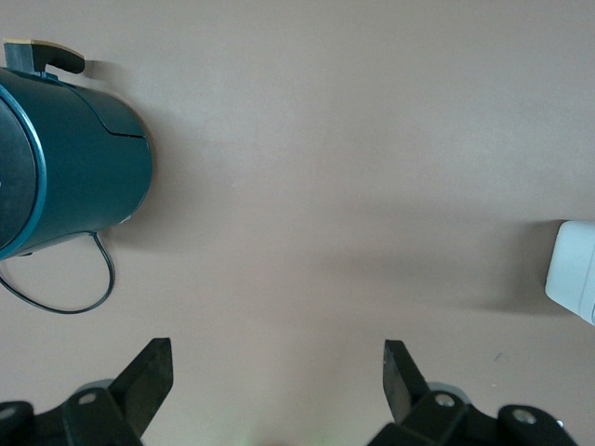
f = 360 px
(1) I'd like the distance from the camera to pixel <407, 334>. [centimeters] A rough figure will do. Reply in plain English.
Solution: The range from the camera to pixel <407, 334> is 65 centimetres.
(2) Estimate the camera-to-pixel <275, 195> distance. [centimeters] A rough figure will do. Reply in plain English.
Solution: In this image, the depth of pixel <275, 195> is roughly 61 centimetres.
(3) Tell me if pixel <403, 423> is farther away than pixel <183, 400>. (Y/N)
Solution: N
